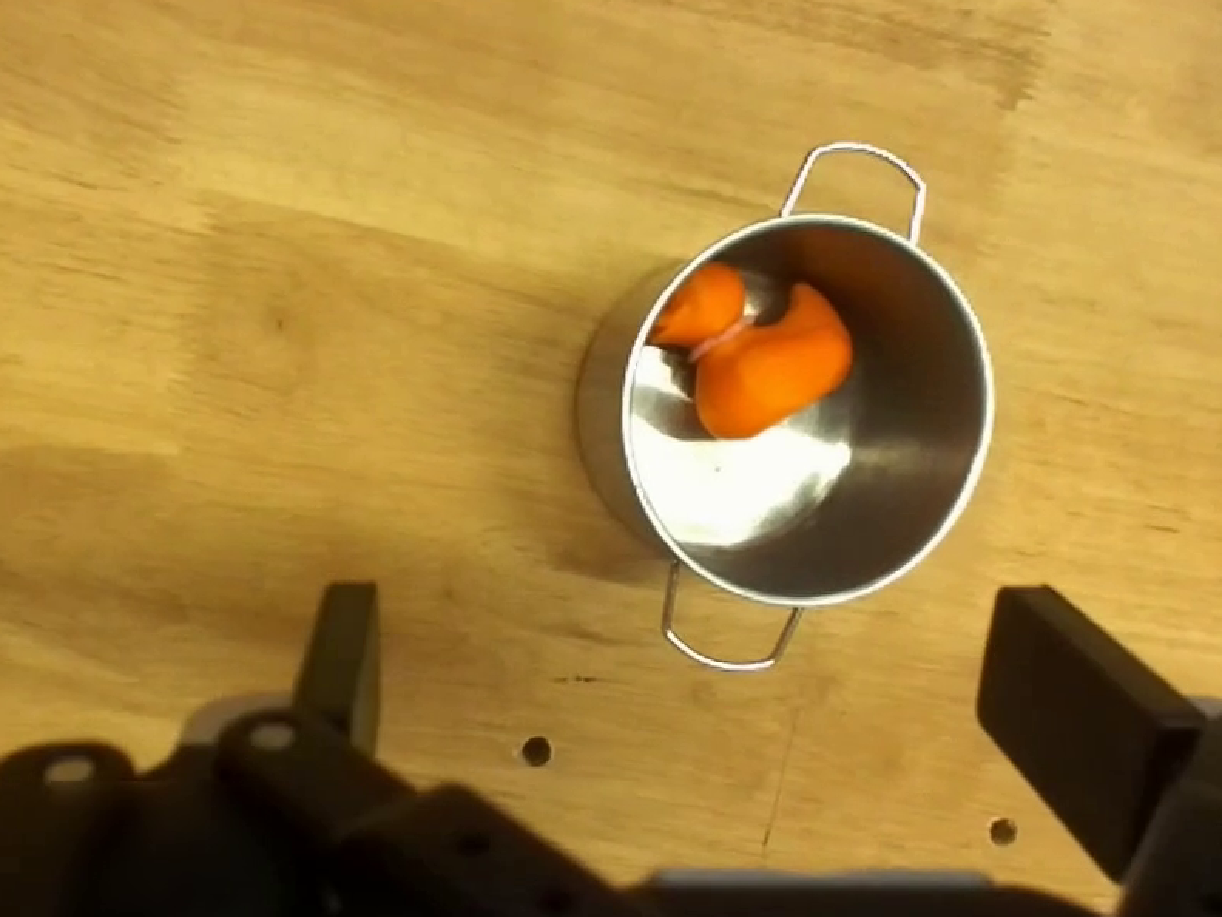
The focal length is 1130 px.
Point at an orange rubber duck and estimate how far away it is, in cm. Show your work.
Position in the image: (769, 365)
Endpoints: (705, 265), (796, 411)
Apparent span = √((796 - 705)² + (411 - 265)²) = 172 px
Actual span ≈ 4.9 cm
Distance = focal length · actual span / apparent span = 1130 · 4.9 / 172 = 32.2 cm
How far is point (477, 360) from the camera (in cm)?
33.3
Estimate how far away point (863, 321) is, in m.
0.323
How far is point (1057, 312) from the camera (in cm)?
35.3
